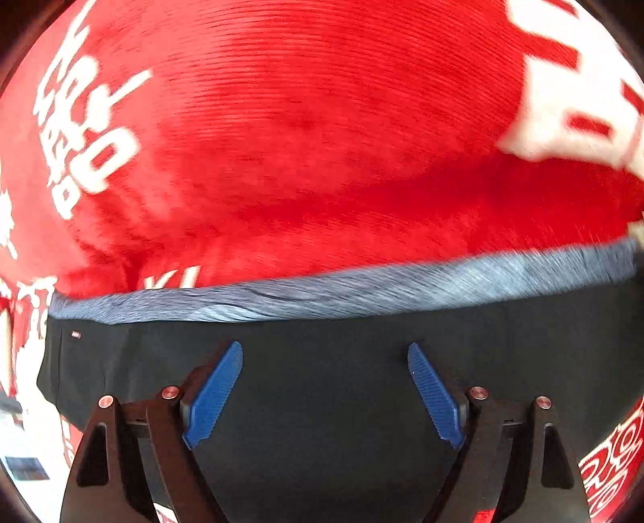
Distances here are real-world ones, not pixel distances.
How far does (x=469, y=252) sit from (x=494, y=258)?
0.068 ft

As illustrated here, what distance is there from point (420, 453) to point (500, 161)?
193 millimetres

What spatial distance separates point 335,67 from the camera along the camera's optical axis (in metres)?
0.079

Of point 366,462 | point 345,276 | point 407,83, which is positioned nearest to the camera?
point 407,83

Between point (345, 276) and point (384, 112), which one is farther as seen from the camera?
point (345, 276)

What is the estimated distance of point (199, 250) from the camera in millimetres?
207

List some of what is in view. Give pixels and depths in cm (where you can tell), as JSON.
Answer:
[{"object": "blue-grey heathered waistband", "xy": [322, 293], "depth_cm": 16.4}, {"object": "red blanket", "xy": [301, 140]}]

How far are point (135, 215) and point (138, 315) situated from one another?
11.8 centimetres

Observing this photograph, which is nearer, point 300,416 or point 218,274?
point 300,416

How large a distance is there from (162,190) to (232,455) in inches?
7.55

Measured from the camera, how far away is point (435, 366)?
89 millimetres

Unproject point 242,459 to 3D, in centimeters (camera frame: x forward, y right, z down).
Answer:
(13.2, -5.7, 13.0)

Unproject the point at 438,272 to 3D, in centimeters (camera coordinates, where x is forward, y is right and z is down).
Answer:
(15.6, 7.8, -0.1)

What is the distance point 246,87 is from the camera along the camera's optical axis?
8.5 cm

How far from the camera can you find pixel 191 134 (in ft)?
0.339

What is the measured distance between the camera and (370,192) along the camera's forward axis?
0.157 m

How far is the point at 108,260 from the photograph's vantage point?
8.20 inches

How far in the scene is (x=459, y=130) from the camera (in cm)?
10.5
